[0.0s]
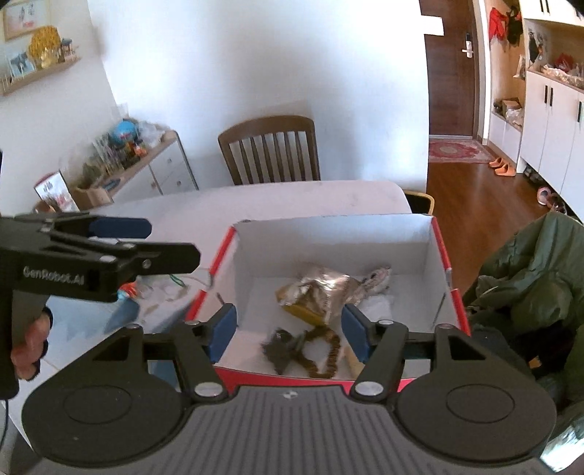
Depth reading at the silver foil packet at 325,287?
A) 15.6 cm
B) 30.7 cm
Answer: B) 30.7 cm
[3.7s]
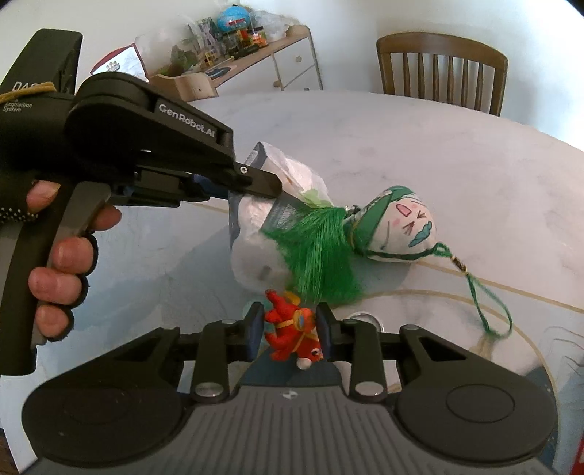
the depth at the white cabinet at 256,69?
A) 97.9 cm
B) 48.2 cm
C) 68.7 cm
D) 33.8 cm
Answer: C) 68.7 cm
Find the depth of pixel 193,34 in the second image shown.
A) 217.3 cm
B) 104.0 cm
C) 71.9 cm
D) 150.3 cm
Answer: C) 71.9 cm
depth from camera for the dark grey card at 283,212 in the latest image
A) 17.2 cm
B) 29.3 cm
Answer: A) 17.2 cm
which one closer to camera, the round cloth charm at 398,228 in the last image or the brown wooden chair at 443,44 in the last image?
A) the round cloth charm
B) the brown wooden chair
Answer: A) the round cloth charm
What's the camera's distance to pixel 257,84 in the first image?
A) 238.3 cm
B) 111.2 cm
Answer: B) 111.2 cm
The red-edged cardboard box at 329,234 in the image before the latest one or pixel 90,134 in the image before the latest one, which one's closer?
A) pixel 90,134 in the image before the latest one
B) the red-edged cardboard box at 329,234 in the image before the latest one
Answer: B) the red-edged cardboard box at 329,234 in the image before the latest one
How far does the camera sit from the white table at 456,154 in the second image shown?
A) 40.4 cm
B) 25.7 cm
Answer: B) 25.7 cm
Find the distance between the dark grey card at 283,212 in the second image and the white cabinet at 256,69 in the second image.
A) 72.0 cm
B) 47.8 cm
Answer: A) 72.0 cm
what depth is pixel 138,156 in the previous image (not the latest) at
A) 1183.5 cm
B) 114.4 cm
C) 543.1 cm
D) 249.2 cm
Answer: B) 114.4 cm
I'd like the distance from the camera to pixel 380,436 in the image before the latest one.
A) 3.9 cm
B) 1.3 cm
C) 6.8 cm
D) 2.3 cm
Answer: A) 3.9 cm
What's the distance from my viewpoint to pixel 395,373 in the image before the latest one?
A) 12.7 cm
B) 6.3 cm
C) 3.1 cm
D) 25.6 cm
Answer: B) 6.3 cm
